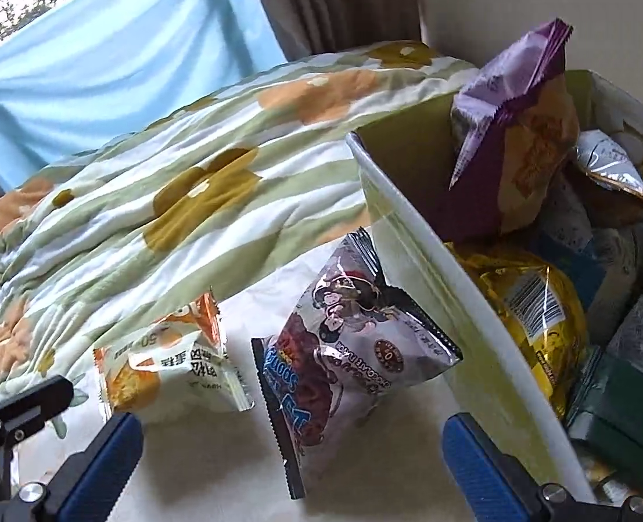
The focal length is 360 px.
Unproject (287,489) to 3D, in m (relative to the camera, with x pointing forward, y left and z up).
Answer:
(0.195, 0.020, -0.146)

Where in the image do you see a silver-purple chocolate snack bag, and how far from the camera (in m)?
[347, 349], 0.163 m

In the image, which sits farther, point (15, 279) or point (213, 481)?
point (15, 279)

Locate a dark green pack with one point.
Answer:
(638, 431)

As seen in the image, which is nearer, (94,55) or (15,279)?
(15,279)

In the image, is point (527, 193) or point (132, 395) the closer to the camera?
point (527, 193)

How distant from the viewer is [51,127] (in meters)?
1.039

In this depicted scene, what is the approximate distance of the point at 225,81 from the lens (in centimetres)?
127.2

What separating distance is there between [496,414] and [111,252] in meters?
0.760

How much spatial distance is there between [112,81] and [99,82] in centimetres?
5.4

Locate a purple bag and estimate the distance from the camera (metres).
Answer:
(510, 140), 0.148 metres

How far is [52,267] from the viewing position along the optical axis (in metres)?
0.701

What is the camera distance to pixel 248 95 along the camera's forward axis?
0.865 meters

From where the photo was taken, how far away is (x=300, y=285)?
30.8 cm

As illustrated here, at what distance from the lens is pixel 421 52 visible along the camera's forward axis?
96.4 cm

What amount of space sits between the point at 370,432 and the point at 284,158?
2.001ft

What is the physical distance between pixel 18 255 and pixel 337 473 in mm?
1008

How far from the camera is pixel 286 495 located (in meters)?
0.192

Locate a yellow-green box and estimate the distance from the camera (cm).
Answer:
(456,291), 13.0 cm

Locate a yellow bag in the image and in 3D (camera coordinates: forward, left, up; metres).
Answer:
[538,315], at (0.145, -0.103, -0.021)

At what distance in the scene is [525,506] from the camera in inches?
2.26

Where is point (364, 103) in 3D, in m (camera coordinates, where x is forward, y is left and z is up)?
(0.792, -0.107, 0.378)
